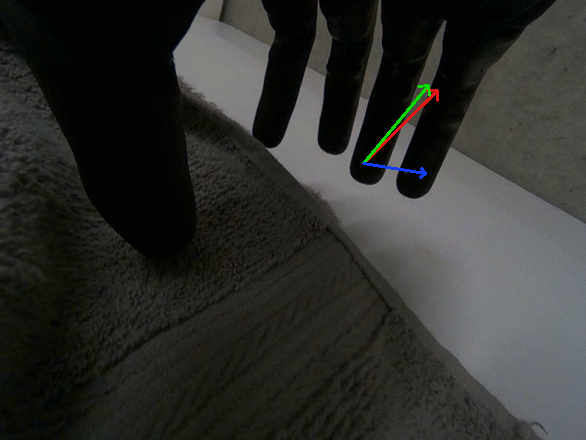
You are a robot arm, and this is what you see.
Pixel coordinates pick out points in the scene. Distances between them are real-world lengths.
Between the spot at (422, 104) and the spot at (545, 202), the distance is twenty-one centimetres.
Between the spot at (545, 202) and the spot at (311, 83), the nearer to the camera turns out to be the spot at (545, 202).
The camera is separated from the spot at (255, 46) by sixty-six centimetres.
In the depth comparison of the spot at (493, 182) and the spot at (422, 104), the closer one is the spot at (493, 182).
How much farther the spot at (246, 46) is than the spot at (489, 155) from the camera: fourteen centimetres.
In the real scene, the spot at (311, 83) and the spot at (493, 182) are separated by twenty-eight centimetres, point to point.
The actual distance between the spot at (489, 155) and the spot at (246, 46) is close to forty-three centimetres.
